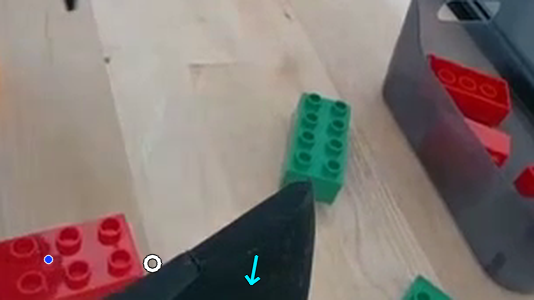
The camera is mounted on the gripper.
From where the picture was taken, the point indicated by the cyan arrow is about 0.074 m away.
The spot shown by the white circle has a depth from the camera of 0.280 m.
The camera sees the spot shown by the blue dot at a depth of 0.252 m.
